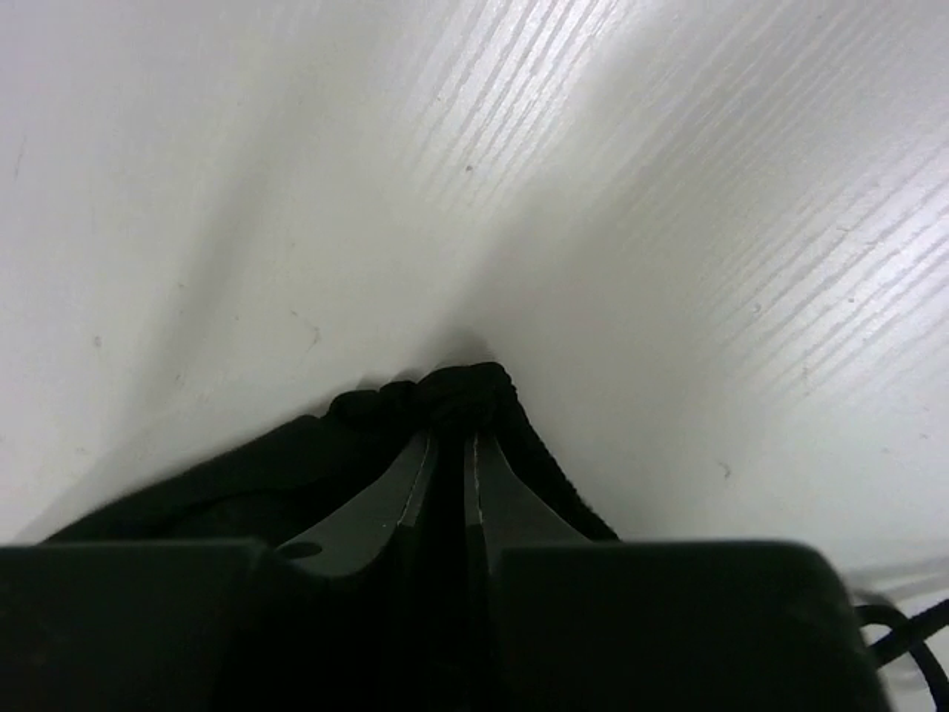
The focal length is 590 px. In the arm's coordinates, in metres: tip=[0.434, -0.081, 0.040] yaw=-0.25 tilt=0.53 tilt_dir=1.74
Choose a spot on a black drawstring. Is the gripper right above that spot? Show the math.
Black drawstring: pixel (884, 651)
Where the gripper would land: (456, 436)
Offset right in the picture ~ 0.051 m
Offset up in the picture ~ 0.050 m (measured in the arm's xy plane; from this camera angle, the point appears below the landing spot)
Picture right, in the arm's axes = (cos(yaw), sin(yaw)) = (cos(-0.25), sin(-0.25)) = (0.969, -0.247)
Picture up, in the arm's axes = (-sin(yaw), cos(yaw)) = (0.247, 0.969)
Move = offset right * picture right + offset up * picture up = 0.051 * (0.969, -0.247) + 0.050 * (0.247, 0.969) = (0.062, 0.036) m
New position = tip + move = (0.434, -0.081) + (0.062, 0.036) = (0.496, -0.045) m
Length of the move = sqrt(0.062**2 + 0.036**2) = 0.072 m
Lined up (within 0.02 m)? 0.072 >= 0.02, so no
